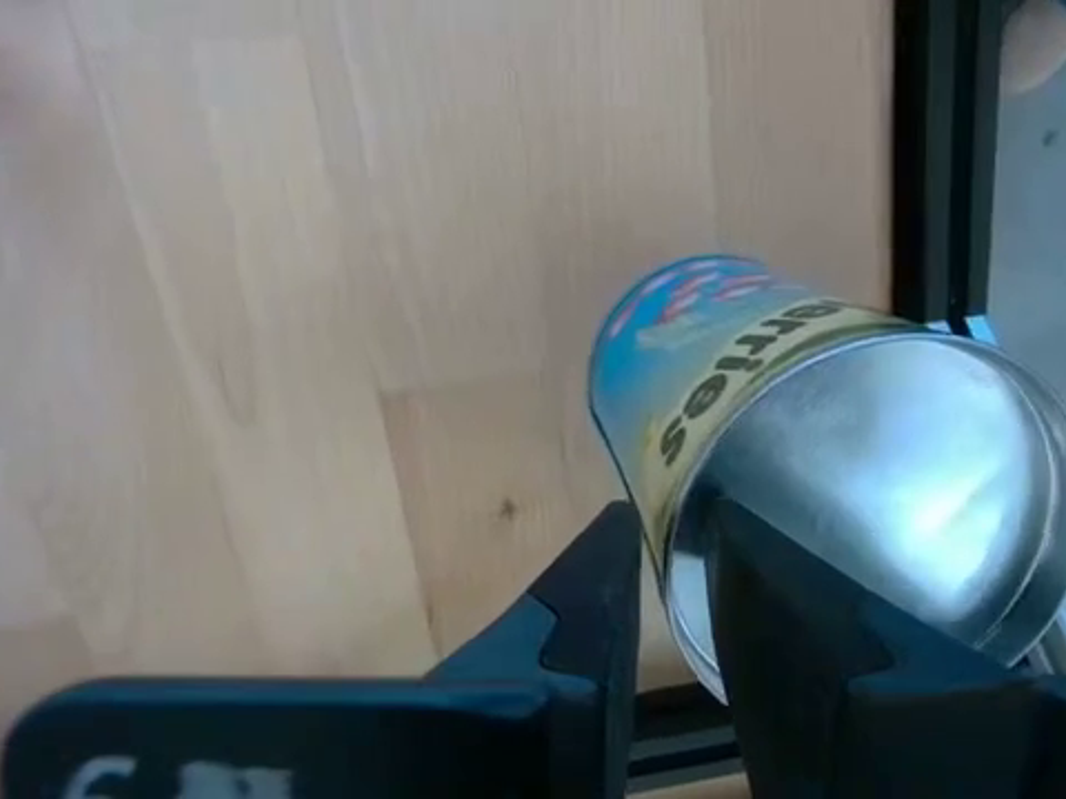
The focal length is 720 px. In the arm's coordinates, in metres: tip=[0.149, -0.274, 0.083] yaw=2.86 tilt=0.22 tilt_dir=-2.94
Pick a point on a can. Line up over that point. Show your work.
Can: pixel (836, 480)
Where the gripper would land: (663, 532)
Error right in the image: about 0.028 m
Error up in the image: about 0.006 m
Image right, in the arm's axes = (cos(yaw), sin(yaw)) = (cos(2.86), sin(2.86)) = (-0.961, 0.278)
Image up, in the arm's axes = (-sin(yaw), cos(yaw)) = (-0.278, -0.961)
Move = error right * image right + error up * image up = 0.028 * (-0.961, 0.278) + 0.006 * (-0.278, -0.961) = (-0.029, 0.002) m
Goal = tip + move = (0.149, -0.274) + (-0.029, 0.002) = (0.120, -0.272) m
Distance to move = sqrt((-0.029)^2 + 0.002^2) = 0.029 m
Lined up to begin with (within 0.02 m)? 0.029 >= 0.02, so no
